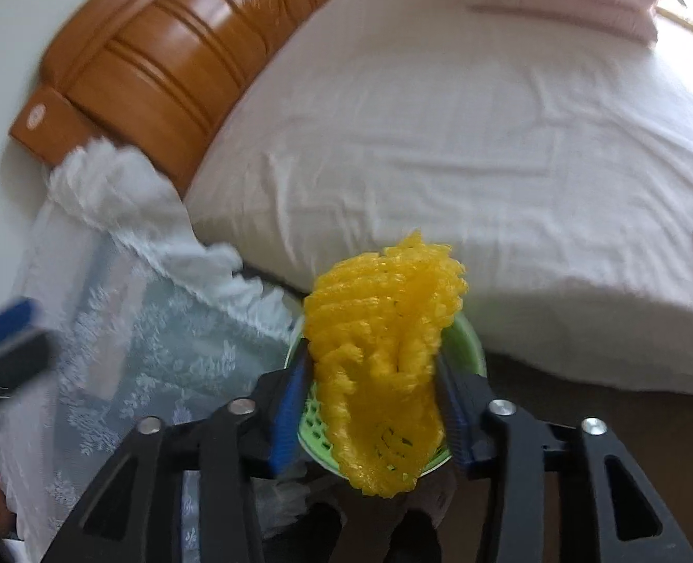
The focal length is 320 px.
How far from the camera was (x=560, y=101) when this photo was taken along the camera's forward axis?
44.9 centimetres

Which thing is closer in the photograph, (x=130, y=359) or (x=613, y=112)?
(x=130, y=359)

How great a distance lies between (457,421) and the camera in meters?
0.075

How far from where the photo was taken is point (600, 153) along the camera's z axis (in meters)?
0.390

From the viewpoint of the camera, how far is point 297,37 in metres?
0.837

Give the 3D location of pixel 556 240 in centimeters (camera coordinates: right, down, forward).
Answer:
(29.4, -5.5, 37.5)

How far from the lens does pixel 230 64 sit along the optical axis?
712 mm

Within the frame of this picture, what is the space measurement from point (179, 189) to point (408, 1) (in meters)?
0.930

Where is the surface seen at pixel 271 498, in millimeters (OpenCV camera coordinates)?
(-166, 460, 550)

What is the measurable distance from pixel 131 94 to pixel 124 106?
34 mm

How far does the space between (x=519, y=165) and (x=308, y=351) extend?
19.08 inches

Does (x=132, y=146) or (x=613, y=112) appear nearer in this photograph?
(x=613, y=112)

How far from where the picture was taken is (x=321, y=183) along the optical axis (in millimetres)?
557

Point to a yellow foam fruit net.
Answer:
(382, 341)

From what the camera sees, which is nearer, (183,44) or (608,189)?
(608,189)

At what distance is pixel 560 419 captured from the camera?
0.645 metres

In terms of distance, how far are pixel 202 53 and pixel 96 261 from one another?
2.312 ft

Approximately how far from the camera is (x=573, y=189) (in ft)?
1.286
